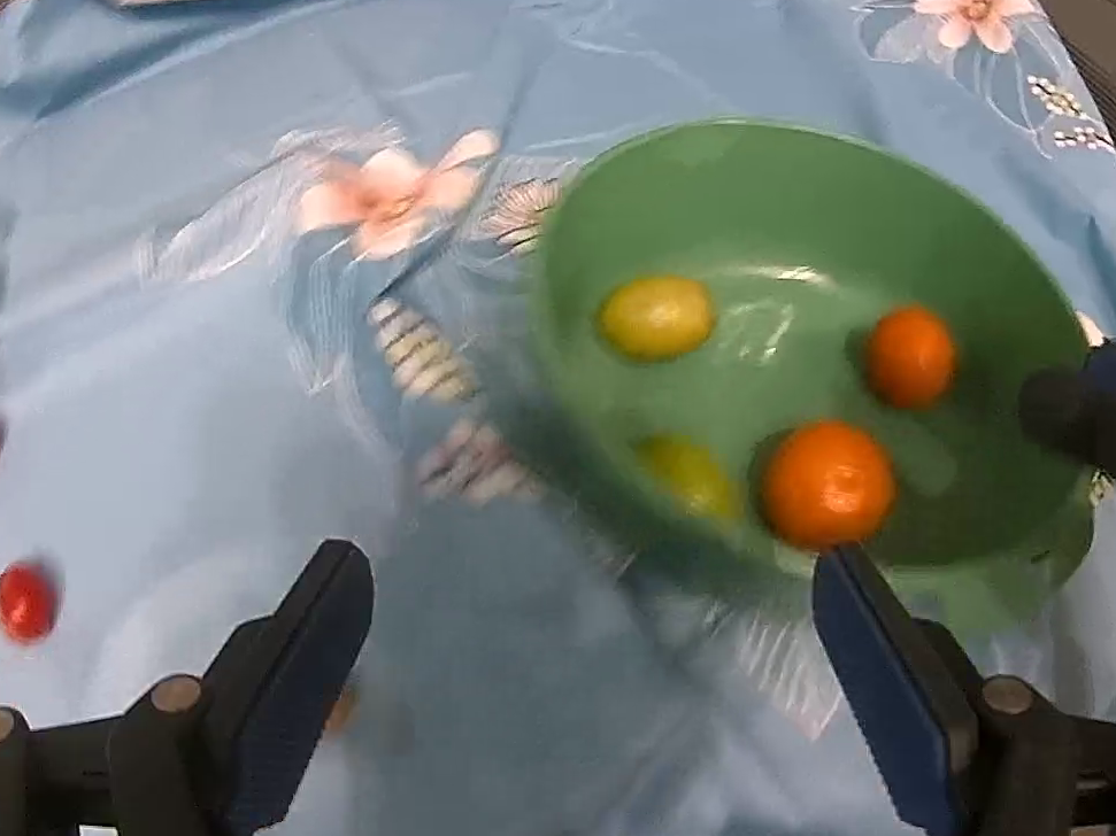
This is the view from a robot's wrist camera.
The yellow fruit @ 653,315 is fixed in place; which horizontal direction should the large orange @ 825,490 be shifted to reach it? left
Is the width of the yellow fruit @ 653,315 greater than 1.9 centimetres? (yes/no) Yes
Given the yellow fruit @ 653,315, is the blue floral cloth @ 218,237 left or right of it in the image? left
